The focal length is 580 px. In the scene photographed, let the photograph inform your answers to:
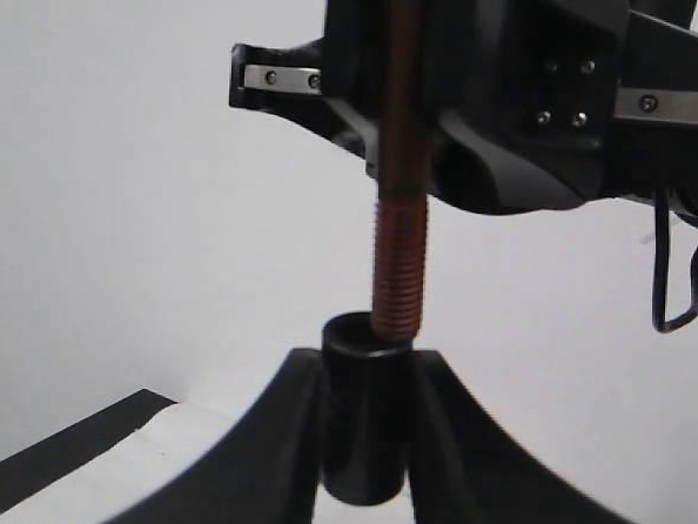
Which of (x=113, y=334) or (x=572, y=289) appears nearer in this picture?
(x=572, y=289)

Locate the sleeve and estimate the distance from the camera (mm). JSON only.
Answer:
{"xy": [361, 436], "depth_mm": 106}

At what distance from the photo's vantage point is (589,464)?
0.650 m

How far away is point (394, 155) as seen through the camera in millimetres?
96

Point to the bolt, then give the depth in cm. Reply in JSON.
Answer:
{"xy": [398, 266], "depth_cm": 10.2}

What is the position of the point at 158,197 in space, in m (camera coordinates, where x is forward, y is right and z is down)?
(0.761, -0.251, -0.084)

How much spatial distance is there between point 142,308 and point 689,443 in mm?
681

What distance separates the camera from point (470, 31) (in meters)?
0.085

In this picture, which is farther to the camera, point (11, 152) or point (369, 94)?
point (11, 152)

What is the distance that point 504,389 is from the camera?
2.165ft

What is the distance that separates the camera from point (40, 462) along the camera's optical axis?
67.9cm

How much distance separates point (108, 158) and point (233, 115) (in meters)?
0.200

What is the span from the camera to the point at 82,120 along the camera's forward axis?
2.519 feet

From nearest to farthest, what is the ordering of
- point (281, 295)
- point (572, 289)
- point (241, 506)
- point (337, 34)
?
point (241, 506)
point (337, 34)
point (572, 289)
point (281, 295)

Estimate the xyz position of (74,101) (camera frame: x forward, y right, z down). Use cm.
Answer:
(76.4, -36.3, -21.3)

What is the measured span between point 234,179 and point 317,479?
63.4cm

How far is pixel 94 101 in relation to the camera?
754 millimetres

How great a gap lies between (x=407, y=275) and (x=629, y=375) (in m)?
0.588

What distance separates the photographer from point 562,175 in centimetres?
12.7
